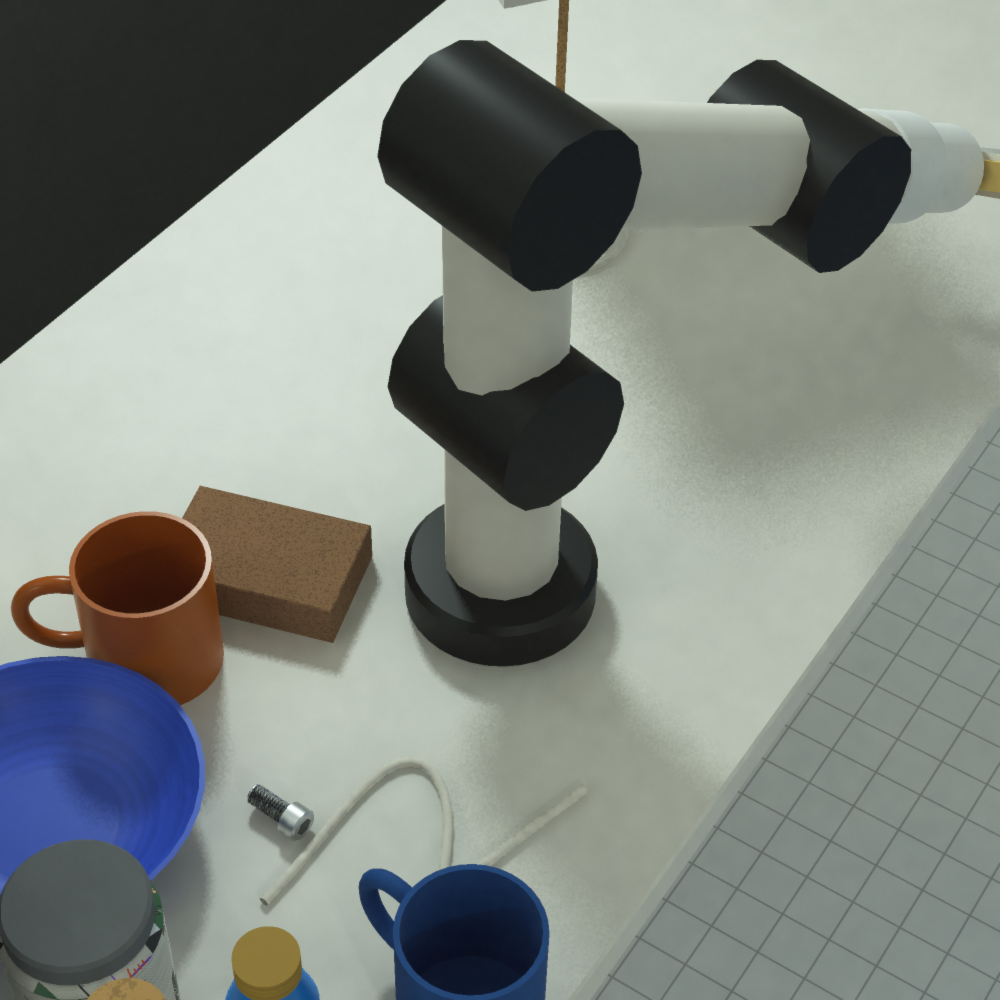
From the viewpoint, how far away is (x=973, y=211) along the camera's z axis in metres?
1.46

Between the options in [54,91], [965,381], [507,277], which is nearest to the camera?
[507,277]

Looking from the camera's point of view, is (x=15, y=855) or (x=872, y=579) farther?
(x=872, y=579)

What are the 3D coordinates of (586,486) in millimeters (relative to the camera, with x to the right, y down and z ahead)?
(54, -8, 1267)

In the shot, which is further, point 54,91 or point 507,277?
point 54,91

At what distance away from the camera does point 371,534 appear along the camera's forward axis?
1209 mm

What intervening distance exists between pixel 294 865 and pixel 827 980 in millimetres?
1145

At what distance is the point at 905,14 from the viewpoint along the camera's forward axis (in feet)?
5.33

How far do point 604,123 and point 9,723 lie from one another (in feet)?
1.54

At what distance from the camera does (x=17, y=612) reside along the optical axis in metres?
1.12

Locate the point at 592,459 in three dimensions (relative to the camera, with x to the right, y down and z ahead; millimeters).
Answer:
(50, -22, 1091)

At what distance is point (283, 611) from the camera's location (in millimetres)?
1170

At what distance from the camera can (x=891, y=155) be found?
1113 mm

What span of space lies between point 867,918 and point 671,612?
1.04 metres

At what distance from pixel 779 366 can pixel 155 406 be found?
0.41 metres

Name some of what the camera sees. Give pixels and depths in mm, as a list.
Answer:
- box (281, 562): 1181 mm
- mug (461, 934): 1021 mm

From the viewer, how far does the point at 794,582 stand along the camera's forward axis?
3.990 feet

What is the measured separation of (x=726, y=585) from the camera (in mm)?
1214
